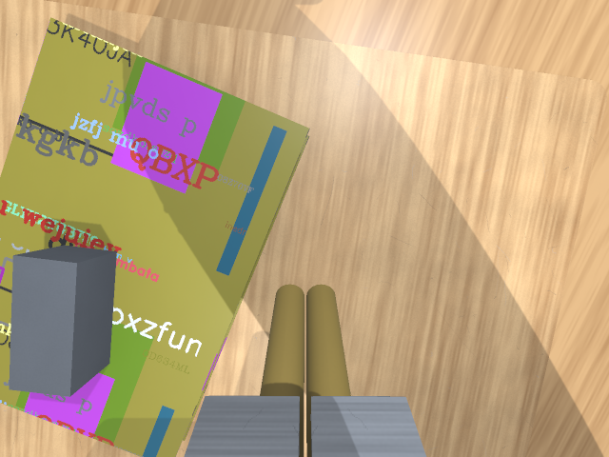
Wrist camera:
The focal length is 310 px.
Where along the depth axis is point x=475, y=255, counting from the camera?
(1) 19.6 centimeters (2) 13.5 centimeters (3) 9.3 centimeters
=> 1
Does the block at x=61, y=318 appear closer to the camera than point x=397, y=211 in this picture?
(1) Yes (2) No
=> 1
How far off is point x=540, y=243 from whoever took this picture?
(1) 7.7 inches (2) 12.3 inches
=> 1
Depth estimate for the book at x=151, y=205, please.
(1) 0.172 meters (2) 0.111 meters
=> 1
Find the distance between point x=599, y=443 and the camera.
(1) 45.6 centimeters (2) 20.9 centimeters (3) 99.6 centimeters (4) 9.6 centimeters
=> 2
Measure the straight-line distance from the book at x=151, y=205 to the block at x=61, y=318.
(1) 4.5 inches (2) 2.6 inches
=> 2
